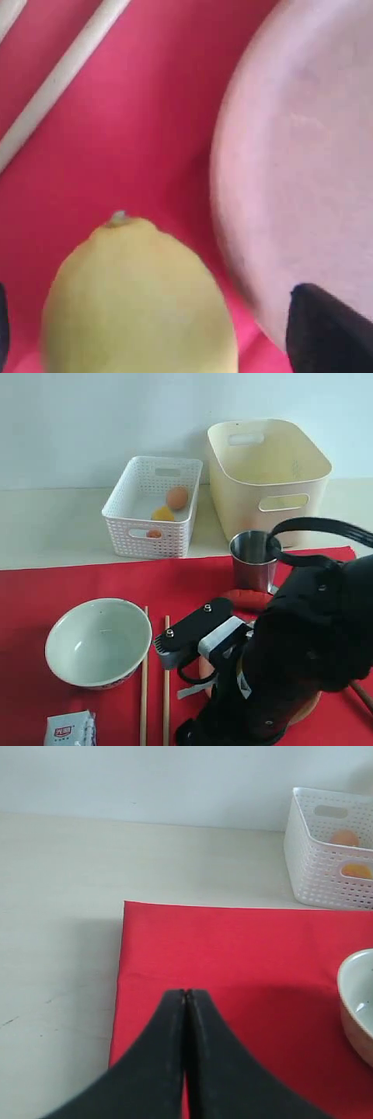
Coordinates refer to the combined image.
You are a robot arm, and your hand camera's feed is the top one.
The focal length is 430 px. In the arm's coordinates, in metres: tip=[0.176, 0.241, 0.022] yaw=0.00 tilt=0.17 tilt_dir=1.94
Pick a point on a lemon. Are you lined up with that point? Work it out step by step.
Lemon: pixel (140, 325)
Where the gripper would land: (152, 315)
Gap right in the image ~ -0.002 m
Gap up in the image ~ 0.005 m (as if seen from straight overhead; perspective puts the point's pixel below the landing spot)
Image right, in the arm's axes = (cos(yaw), sin(yaw)) = (cos(0.00), sin(0.00)) = (1.000, 0.000)
Image up, in the arm's axes = (-sin(yaw), cos(yaw)) = (0.000, 1.000)
Move = gap right * image right + gap up * image up = -0.002 * (1.000, 0.000) + 0.005 * (0.000, 1.000) = (-0.002, 0.005) m
Goal = tip + move = (0.176, 0.241) + (-0.002, 0.005) = (0.174, 0.246) m
Length of the move = sqrt((-0.002)**2 + 0.005**2) = 0.005 m
Lined up (within 0.02 m)? 0.005 < 0.02, so yes
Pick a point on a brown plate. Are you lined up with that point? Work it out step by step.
Brown plate: pixel (332, 158)
Where the gripper would land: (152, 315)
Gap right in the image ~ 0.056 m
Gap up in the image ~ 0.042 m
Image right, in the arm's axes = (cos(yaw), sin(yaw)) = (cos(0.00), sin(0.00)) = (1.000, 0.000)
Image up, in the arm's axes = (-sin(yaw), cos(yaw)) = (0.000, 1.000)
Move = gap right * image right + gap up * image up = 0.056 * (1.000, 0.000) + 0.042 * (0.000, 1.000) = (0.056, 0.042) m
Goal = tip + move = (0.176, 0.241) + (0.056, 0.042) = (0.232, 0.283) m
Length of the move = sqrt(0.056**2 + 0.042**2) = 0.070 m
Lined up (within 0.02 m)? 0.070 >= 0.02, so no
